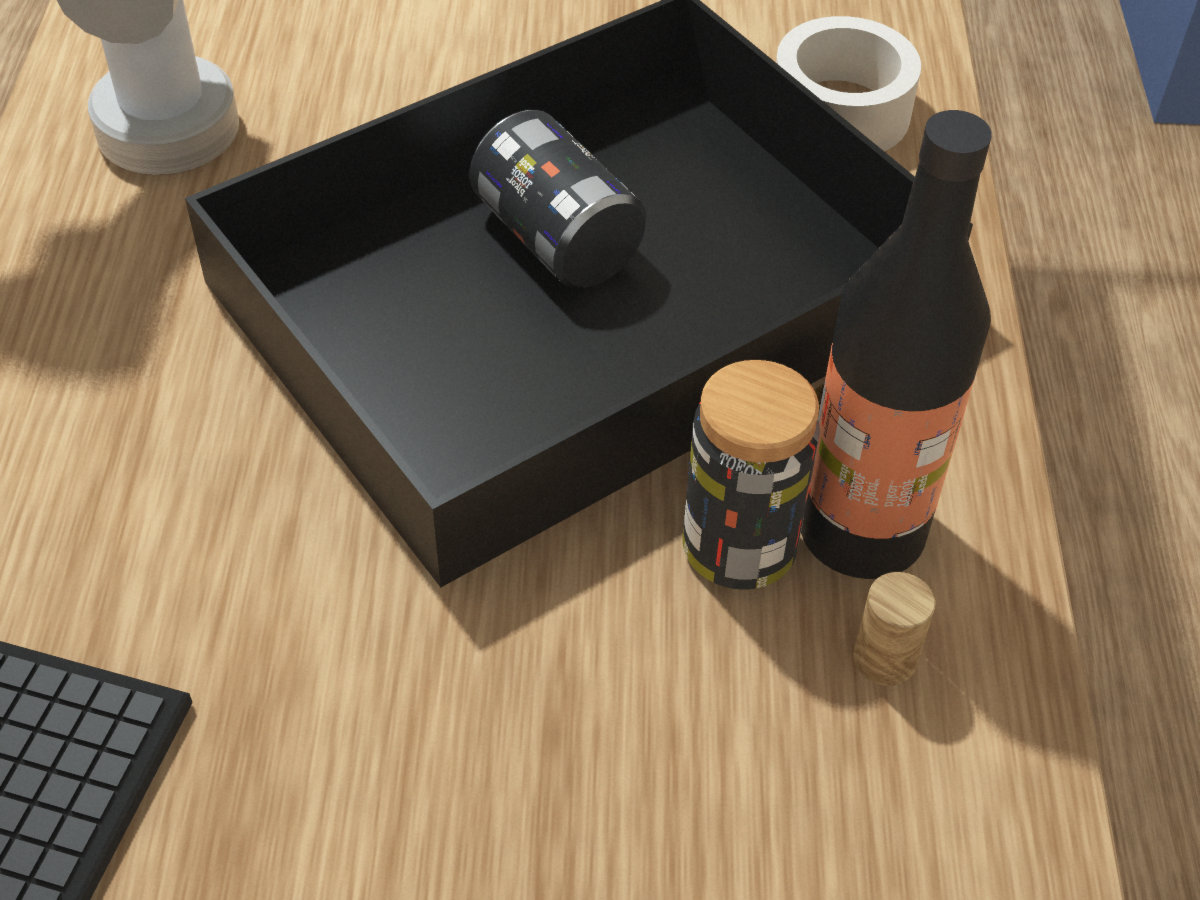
When you look at this photo, can you tell me which of the two, the spot at (691, 1) or the jar at (750, 473), is positioned farther away from the camera that took it?
[1] the jar at (750, 473)
[2] the spot at (691, 1)
Answer:
[2]
please estimate depth for the bottle at (902, 367)
[1] 103 mm
[2] 205 mm
[3] 406 mm
[4] 806 mm
Answer:
[4]
Report the depth value at the cylinder at (893, 628).
[1] 1830 mm
[2] 8355 mm
[3] 857 mm
[4] 3910 mm
Answer:
[3]
The spot at (1046, 817) is it farther from camera than the spot at (526, 373)?
[1] Yes
[2] No
Answer:
[2]
what is distance of the spot at (574, 868) to the camera
[1] 358 mm
[2] 829 mm
[3] 235 mm
[4] 545 mm
Answer:
[2]
What's the depth to the spot at (357, 535)?
[1] 959 mm
[2] 1527 mm
Answer:
[1]
